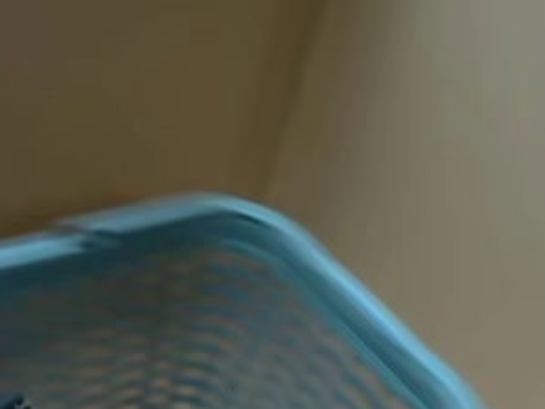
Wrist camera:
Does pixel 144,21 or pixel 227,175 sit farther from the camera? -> pixel 227,175
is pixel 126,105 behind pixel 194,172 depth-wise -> no
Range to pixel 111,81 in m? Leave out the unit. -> 0.558
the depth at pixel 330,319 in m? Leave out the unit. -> 0.487
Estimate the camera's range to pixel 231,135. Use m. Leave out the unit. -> 0.689
